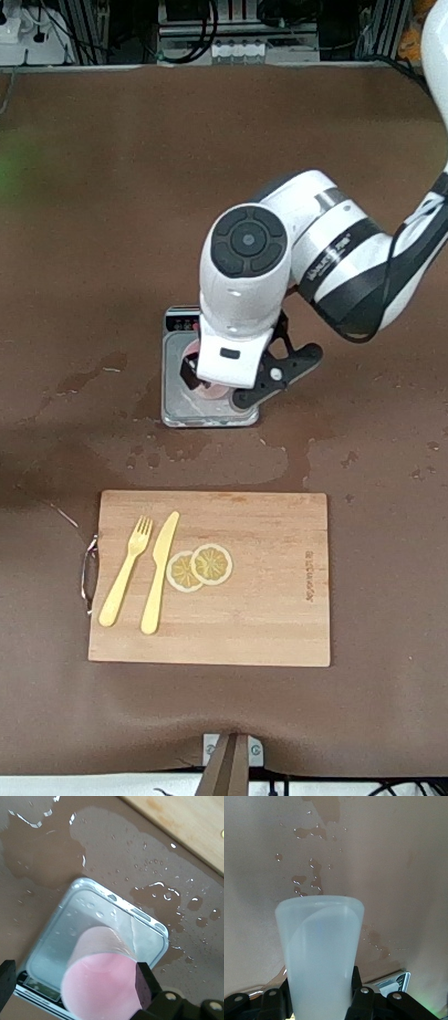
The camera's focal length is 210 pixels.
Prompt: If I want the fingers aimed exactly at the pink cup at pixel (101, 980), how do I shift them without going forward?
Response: 2.3 cm to the right / 2.9 cm down.

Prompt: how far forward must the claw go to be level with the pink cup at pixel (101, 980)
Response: 4.3 cm.

